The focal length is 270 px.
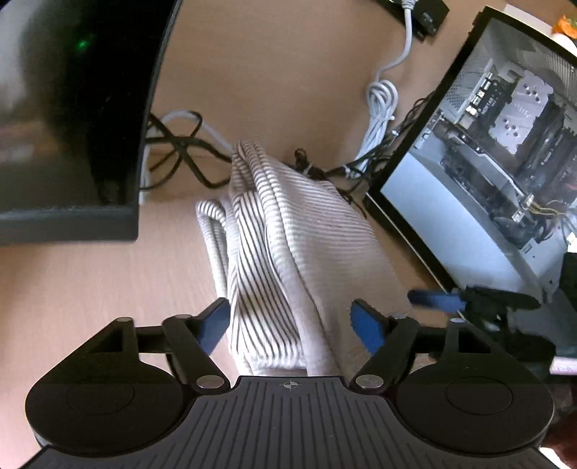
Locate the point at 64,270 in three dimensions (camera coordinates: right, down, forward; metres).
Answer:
(-0.168, 0.024, 0.145)

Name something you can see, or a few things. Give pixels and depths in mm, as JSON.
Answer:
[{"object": "tabletop", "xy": [72, 289], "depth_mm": 141}]

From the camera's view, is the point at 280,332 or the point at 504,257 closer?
the point at 280,332

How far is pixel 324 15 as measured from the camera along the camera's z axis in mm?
228

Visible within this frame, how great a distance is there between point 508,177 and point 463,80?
0.150 meters

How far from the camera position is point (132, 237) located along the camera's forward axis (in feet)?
0.300

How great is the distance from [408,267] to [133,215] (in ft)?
1.182

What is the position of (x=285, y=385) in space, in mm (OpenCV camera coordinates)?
(-1, 37, 61)

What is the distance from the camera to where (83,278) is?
15.1cm

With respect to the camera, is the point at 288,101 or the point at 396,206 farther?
the point at 396,206

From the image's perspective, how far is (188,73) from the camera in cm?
21.7

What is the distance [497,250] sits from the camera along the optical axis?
27.5 cm

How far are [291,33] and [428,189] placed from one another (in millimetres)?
281

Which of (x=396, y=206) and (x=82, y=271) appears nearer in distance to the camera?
(x=82, y=271)

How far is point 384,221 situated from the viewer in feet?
1.338

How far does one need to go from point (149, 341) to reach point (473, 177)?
389mm

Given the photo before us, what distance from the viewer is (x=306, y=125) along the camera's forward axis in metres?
0.350

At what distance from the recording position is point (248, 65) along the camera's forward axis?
24.5 centimetres
